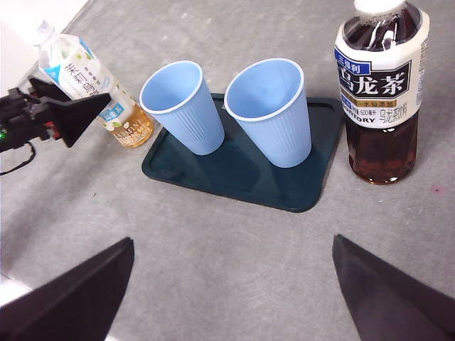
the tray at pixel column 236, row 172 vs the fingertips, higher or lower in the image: higher
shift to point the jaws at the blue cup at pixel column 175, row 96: 76 millimetres left / 9 millimetres up
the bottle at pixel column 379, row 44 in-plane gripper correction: 94 millimetres right / 72 millimetres up
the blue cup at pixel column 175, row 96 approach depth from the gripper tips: 325 millimetres
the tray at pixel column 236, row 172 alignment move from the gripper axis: 4 millimetres right / 81 millimetres down
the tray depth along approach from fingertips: 280 millimetres
